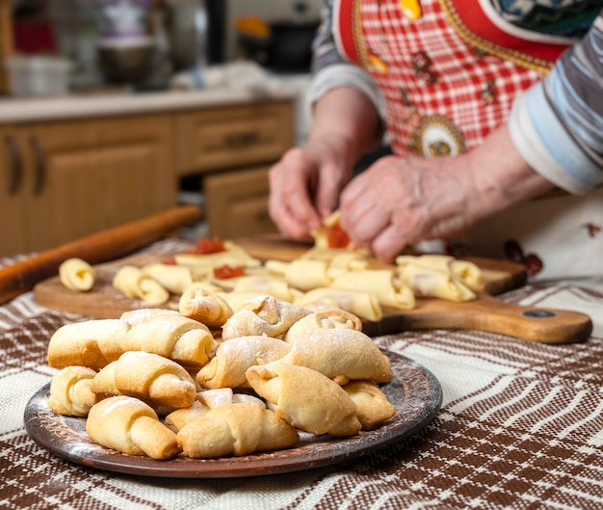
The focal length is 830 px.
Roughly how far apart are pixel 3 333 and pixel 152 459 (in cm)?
48

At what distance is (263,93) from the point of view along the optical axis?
3150 mm

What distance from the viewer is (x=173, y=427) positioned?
57 cm

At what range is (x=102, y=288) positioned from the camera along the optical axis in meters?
1.16

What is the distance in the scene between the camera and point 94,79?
10.9 feet

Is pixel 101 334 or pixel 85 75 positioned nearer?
pixel 101 334

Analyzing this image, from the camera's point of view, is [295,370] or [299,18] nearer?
[295,370]

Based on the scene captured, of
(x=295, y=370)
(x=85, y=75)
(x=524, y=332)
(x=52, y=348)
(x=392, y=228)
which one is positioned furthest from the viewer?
(x=85, y=75)

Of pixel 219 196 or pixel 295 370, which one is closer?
pixel 295 370

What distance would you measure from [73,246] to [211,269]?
0.24 meters

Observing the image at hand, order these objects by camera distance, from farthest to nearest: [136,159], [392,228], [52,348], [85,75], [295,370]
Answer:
1. [85,75]
2. [136,159]
3. [392,228]
4. [52,348]
5. [295,370]

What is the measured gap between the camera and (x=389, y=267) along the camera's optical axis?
1.24 metres

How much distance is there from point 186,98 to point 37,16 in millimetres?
789

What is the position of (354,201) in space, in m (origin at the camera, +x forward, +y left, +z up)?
(1.23, -0.08, 0.08)

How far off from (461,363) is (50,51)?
275 cm

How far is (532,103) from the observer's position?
3.40ft

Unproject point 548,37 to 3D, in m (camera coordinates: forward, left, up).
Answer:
(1.13, -0.34, 0.30)

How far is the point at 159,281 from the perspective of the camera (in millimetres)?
1115

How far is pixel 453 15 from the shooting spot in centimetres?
114

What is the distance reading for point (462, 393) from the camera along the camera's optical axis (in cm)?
75

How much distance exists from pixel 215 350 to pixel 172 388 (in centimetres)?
7

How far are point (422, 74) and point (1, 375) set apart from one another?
754mm

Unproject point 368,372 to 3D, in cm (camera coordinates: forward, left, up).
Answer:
(63, -5, -9)
